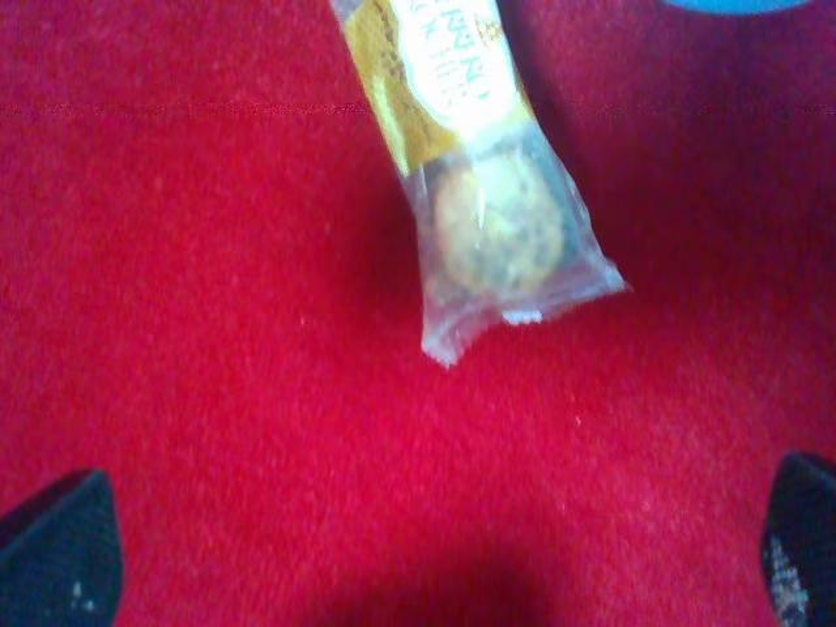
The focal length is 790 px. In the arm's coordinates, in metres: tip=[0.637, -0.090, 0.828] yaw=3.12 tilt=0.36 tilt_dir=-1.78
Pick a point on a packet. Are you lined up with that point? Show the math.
Packet: at (477, 171)
Where the gripper would land: (413, 409)
Offset right in the image ≈ 0.014 m
Offset up in the image ≈ 0.060 m
Image right, in the arm's axes = (cos(yaw), sin(yaw)) = (cos(3.12), sin(3.12)) = (-1.000, 0.022)
Image up, in the arm's axes = (-sin(yaw), cos(yaw)) = (-0.022, -1.000)
Move = offset right · image right + offset up · image up = 0.014 · (-1.000, 0.022) + 0.060 · (-0.022, -1.000) = (-0.015, -0.060) m
Goal = tip + move = (0.637, -0.090) + (-0.015, -0.060) = (0.622, -0.150) m
Distance to move = √((-0.015)² + (-0.060)²) = 0.062 m
Lined up (within 0.02 m)? 0.062 ≥ 0.02, so no
